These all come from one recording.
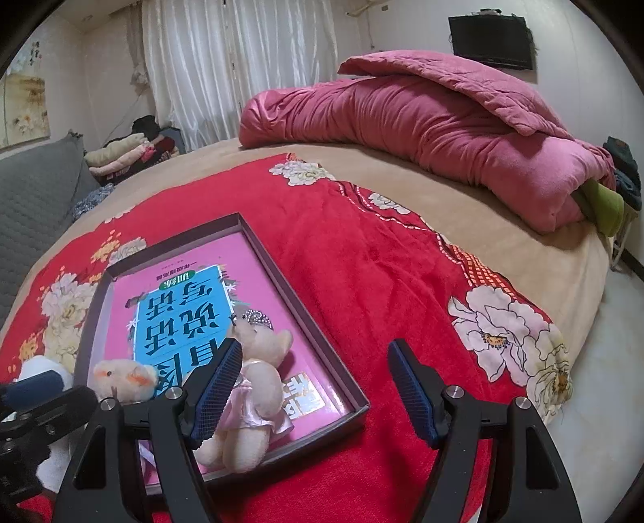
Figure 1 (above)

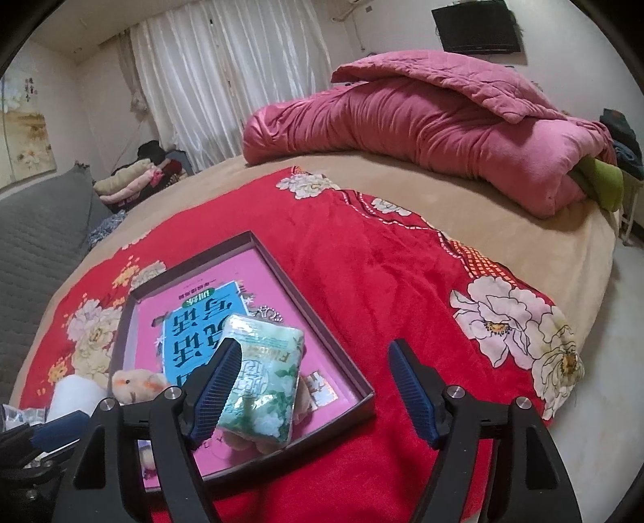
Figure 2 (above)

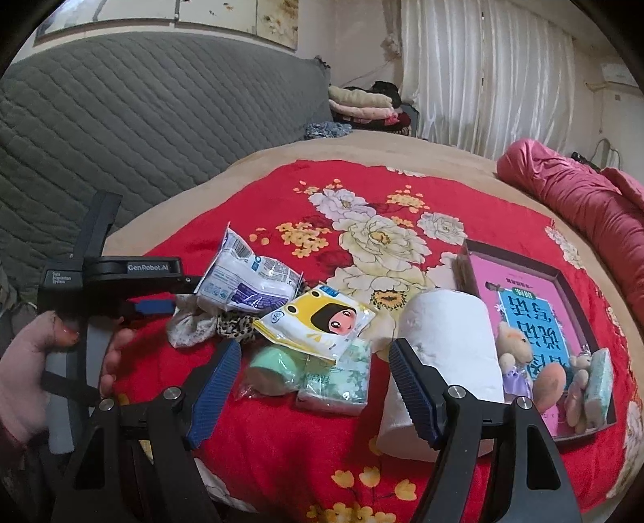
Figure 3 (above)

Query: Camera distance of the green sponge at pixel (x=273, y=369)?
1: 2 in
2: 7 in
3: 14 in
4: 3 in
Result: 2
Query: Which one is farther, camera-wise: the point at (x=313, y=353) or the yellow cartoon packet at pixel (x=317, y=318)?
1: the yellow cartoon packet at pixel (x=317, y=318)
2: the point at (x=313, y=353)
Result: 1
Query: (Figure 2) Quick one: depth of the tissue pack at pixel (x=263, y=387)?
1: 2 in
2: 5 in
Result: 2
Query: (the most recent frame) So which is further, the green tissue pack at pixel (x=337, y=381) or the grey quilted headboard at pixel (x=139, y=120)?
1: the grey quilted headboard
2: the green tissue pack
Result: 1
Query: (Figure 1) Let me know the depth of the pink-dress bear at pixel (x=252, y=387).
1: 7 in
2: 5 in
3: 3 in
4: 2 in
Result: 2
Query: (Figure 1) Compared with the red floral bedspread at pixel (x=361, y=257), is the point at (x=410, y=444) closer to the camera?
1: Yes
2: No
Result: 1
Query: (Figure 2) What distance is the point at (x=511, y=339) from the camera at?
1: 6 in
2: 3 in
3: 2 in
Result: 1
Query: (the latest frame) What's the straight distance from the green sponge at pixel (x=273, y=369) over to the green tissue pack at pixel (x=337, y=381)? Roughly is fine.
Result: 2 in.
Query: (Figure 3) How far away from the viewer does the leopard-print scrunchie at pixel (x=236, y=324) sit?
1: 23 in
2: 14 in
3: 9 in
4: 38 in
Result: 3
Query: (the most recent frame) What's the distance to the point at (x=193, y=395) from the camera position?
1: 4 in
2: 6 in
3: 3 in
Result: 3
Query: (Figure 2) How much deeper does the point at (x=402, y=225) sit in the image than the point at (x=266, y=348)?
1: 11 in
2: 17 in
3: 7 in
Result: 3
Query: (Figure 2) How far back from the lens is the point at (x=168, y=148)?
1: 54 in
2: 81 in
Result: 2
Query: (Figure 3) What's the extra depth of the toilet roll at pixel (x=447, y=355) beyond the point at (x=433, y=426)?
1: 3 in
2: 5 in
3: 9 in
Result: 1
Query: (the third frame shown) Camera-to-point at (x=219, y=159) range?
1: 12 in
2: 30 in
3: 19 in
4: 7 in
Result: 2
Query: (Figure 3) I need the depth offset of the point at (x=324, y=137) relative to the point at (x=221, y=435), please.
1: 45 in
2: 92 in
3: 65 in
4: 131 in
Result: 1
